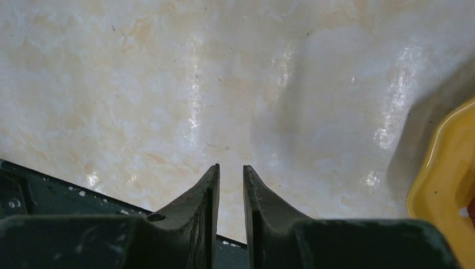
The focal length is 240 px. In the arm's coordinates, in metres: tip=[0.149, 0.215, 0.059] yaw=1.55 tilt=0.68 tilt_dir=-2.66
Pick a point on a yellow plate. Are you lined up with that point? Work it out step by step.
Yellow plate: pixel (441, 194)
Where the gripper would land if it went straight down: (254, 146)
Offset right in the picture ≈ 0.123 m
Offset up in the picture ≈ -0.014 m
Picture right, in the arm's axes = (cos(yaw), sin(yaw)) = (cos(1.55), sin(1.55)) = (0.021, 1.000)
Picture up, in the arm's axes = (-sin(yaw), cos(yaw)) = (-1.000, 0.021)
Move = offset right * picture right + offset up * picture up = 0.123 * (0.021, 1.000) + (-0.014) * (-1.000, 0.021) = (0.017, 0.123) m
New position = tip + move = (0.149, 0.215) + (0.017, 0.123) = (0.166, 0.338) m
Distance to move = sqrt(0.017^2 + 0.123^2) = 0.124 m
Lined up (within 0.02 m)? 0.124 >= 0.02, so no
